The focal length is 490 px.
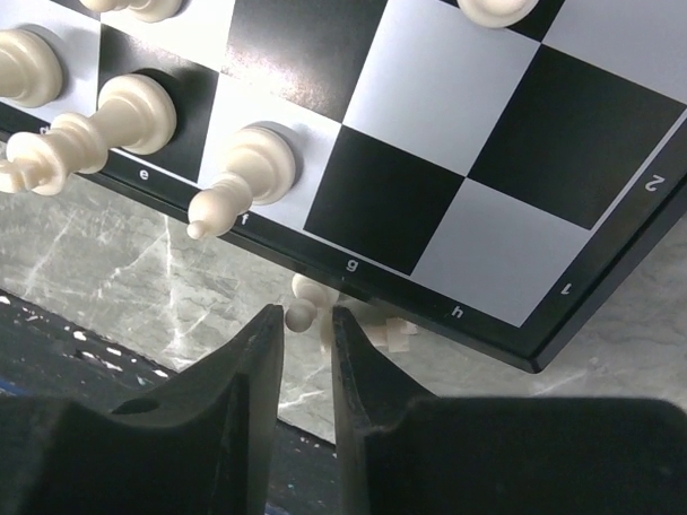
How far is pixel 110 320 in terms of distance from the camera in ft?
0.65

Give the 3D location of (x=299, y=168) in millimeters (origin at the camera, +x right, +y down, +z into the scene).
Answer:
(-11, -22, 124)

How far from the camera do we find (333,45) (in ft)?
0.35

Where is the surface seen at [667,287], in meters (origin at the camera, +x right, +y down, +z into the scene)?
(0.089, 0.008, 0.137)

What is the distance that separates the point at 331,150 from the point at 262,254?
0.127ft

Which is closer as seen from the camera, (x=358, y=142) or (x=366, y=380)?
(x=366, y=380)

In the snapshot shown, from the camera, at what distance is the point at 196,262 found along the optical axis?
0.558 feet

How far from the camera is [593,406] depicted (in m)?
0.03

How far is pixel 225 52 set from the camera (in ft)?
0.37

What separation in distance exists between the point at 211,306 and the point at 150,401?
10.7cm

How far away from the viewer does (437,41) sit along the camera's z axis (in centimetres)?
10.2

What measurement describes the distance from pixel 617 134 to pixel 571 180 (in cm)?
1.3

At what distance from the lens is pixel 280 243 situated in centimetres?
13.7

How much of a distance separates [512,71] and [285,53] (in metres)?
0.05

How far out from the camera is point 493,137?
10.9 centimetres

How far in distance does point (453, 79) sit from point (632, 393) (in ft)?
0.39

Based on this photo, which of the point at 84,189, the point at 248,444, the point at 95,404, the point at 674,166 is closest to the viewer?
the point at 248,444

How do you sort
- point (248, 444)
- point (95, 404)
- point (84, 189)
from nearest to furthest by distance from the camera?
point (248, 444), point (84, 189), point (95, 404)

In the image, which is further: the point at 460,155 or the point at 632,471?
the point at 460,155

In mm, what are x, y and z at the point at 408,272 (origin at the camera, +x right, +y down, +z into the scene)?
(17, 4, 133)

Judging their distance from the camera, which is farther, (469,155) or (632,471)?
(469,155)

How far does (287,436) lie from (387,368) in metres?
0.13

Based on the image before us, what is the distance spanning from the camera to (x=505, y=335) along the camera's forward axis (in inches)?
5.40
